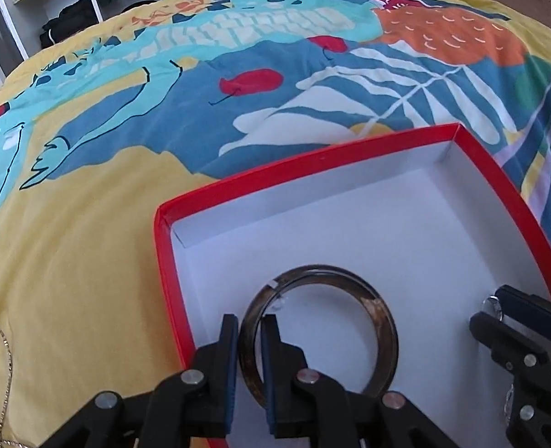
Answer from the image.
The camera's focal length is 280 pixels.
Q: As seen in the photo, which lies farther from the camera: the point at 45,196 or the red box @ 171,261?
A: The point at 45,196
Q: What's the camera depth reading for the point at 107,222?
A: 15.8 cm
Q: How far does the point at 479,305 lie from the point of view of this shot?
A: 12.5 cm
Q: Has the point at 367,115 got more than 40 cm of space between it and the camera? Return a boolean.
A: False
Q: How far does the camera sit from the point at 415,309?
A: 12.7 cm
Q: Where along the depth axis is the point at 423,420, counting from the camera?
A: 5.2 cm
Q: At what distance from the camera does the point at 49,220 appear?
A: 16.3 cm
